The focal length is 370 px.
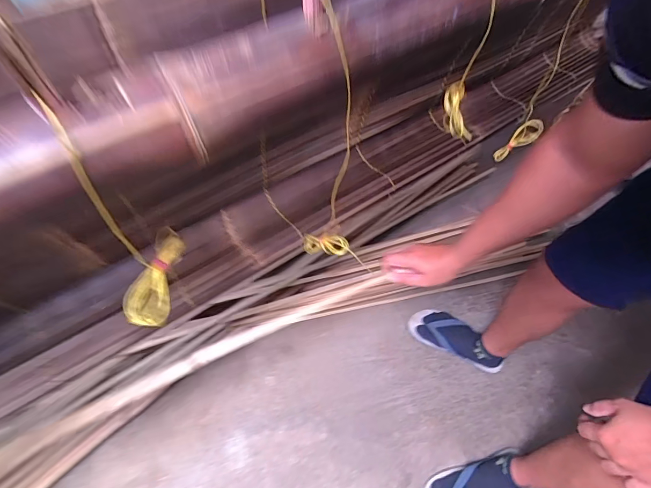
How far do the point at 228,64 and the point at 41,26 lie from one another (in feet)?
0.403

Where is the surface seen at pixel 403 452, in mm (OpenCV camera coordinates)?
(201, 536, 960)

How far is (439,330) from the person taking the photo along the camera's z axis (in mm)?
1068

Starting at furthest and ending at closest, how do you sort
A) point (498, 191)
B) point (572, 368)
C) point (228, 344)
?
point (498, 191) → point (572, 368) → point (228, 344)

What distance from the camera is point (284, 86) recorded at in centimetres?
27.8

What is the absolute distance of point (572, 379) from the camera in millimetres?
1073

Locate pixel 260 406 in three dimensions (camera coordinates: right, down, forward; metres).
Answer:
(-0.170, 0.426, 0.984)

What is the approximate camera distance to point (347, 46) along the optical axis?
0.955 feet

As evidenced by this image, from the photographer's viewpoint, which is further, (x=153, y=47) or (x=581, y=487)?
(x=581, y=487)

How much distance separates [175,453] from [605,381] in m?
1.189

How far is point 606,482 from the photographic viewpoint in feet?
2.001

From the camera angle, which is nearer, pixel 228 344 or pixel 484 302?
pixel 228 344

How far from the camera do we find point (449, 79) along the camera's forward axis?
680mm

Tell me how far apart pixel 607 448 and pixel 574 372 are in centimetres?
67.2

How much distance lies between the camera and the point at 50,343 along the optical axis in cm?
51.4

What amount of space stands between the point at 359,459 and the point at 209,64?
3.149 ft

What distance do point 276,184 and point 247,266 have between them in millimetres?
149

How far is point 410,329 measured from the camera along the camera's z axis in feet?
3.627

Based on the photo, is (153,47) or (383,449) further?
(383,449)

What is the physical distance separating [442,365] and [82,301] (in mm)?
907

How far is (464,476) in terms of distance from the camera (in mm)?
909

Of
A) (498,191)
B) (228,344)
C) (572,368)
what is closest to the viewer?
(228,344)

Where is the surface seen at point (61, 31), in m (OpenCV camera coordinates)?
(-0.181, -0.146, 0.257)
